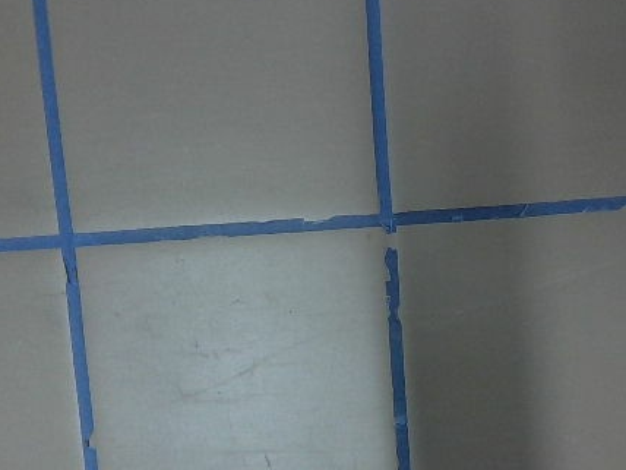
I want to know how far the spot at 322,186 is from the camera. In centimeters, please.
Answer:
About 51 cm.
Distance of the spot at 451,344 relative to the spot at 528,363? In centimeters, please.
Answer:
About 6 cm.
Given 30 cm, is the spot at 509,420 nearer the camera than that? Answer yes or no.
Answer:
No.
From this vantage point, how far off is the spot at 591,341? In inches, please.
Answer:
About 20 in.
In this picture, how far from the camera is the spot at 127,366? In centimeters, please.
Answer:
About 53 cm.
